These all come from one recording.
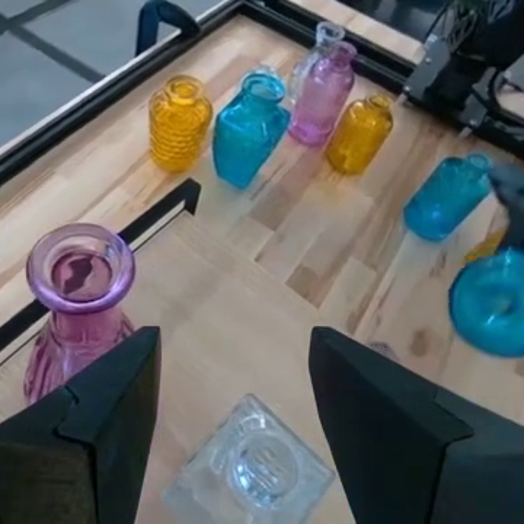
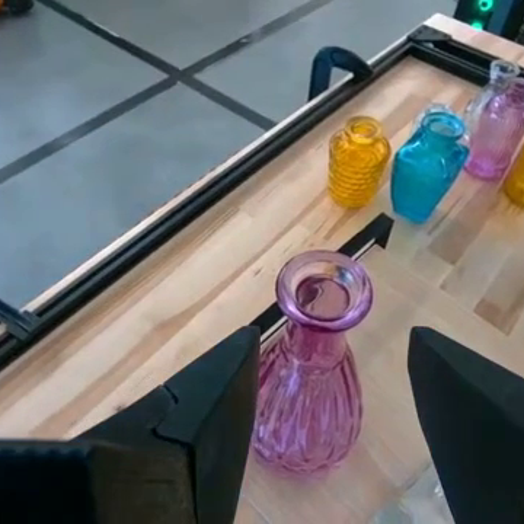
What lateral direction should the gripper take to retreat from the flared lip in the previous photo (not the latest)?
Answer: right
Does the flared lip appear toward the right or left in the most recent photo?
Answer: right
